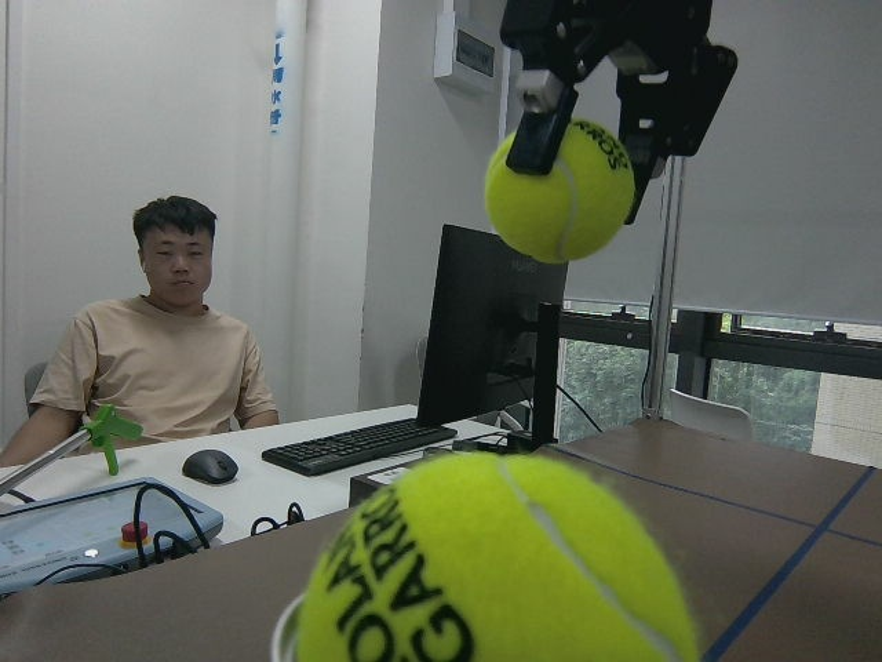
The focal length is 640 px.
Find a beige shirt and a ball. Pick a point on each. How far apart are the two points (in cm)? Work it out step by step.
Beige shirt: at (175, 373), depth ≈ 159.4 cm
Ball: at (561, 214), depth ≈ 28.5 cm
Difference across the image ≈ 73.0 cm
Depth difference = 159.4 - 28.5 = 130.9 cm
Total distance = √(difference across the image² + depth difference²) = √(73.0² + 130.9²) = 149.9 cm
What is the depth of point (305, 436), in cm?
137.5
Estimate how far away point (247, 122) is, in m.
2.620
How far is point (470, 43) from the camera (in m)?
2.564
